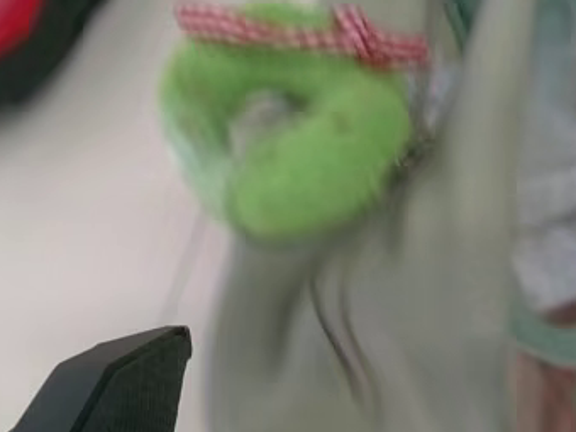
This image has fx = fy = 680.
> What does the green plush keychain measure across?
Approximately 5.8 centimetres.
> depth of the green plush keychain
Approximately 13.9 centimetres.
